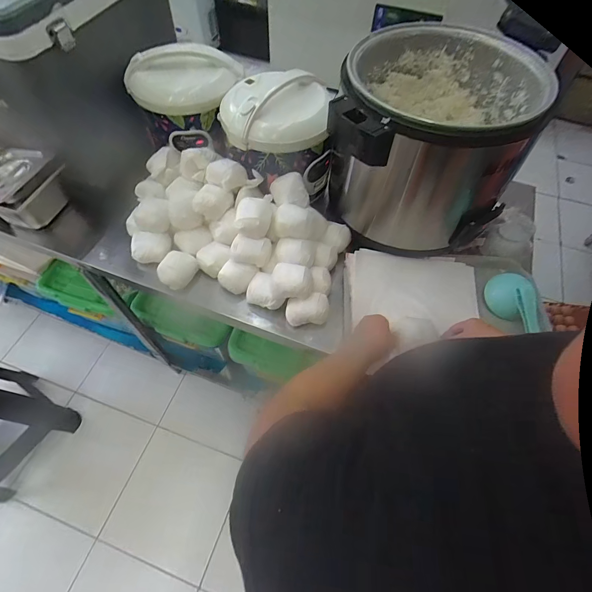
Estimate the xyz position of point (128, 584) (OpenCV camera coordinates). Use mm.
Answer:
(-562, 969, 1146)

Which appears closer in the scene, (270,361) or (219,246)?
(219,246)

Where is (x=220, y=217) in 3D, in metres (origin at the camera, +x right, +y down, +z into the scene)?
(-0.163, -0.171, 0.741)

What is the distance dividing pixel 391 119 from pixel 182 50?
51.6cm

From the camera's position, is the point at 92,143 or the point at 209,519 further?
the point at 209,519

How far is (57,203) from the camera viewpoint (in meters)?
0.851

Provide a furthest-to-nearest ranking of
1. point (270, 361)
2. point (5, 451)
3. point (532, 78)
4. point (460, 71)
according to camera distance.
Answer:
point (5, 451), point (270, 361), point (460, 71), point (532, 78)

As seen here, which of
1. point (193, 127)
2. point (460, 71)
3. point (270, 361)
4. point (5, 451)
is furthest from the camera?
point (5, 451)

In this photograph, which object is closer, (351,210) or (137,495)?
(351,210)

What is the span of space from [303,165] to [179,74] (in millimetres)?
351

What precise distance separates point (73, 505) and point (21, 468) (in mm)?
240

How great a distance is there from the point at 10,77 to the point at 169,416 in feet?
3.811

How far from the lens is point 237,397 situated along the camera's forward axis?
1.402 m

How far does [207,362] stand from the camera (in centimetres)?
138.1

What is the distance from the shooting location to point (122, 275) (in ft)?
2.467

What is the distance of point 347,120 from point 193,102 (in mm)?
392

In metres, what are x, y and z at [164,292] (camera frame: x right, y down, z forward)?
(-0.287, -0.008, 0.743)

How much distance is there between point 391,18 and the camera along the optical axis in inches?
72.34

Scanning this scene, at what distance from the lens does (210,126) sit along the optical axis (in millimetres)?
799

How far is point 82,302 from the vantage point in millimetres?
1188

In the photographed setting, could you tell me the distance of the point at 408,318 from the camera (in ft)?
2.188

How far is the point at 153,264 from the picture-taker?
0.766 metres

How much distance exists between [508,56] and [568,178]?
162.4 cm
